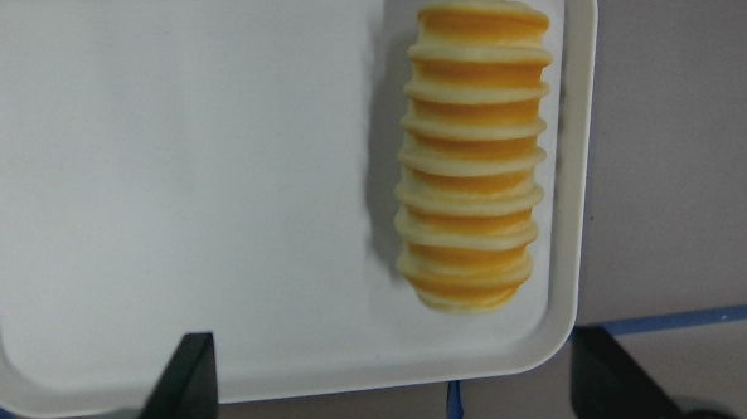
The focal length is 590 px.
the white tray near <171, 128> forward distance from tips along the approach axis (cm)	12.3
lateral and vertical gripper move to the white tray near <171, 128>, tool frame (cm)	9.5 left, 4.6 up
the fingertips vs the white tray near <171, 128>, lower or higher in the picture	lower
